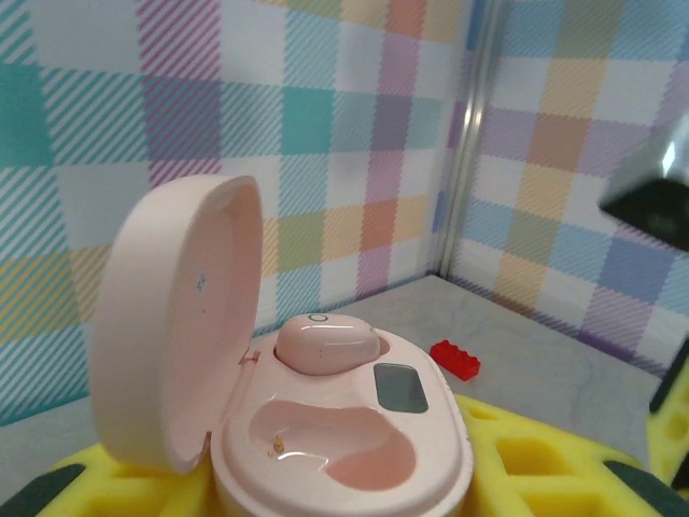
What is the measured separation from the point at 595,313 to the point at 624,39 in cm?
44.1

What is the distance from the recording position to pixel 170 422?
5.3cm

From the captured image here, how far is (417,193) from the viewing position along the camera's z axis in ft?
2.671

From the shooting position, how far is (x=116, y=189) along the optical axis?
17.65 inches

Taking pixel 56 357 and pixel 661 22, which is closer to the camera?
pixel 56 357

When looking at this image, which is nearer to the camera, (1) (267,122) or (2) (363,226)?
(1) (267,122)

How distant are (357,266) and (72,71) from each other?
50.4cm

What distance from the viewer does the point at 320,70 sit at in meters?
0.570

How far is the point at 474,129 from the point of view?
2.683ft

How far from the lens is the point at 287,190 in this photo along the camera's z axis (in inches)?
23.69

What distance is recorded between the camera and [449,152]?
84.0 cm

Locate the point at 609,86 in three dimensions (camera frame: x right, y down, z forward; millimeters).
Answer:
(427, -273, 658)

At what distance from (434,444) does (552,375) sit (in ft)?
2.037

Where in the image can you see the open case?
[354, 432]

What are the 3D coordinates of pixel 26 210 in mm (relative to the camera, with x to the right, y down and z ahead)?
(-299, -47, 400)

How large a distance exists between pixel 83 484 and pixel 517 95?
859mm

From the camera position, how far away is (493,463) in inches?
2.43

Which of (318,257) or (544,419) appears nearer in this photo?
(544,419)
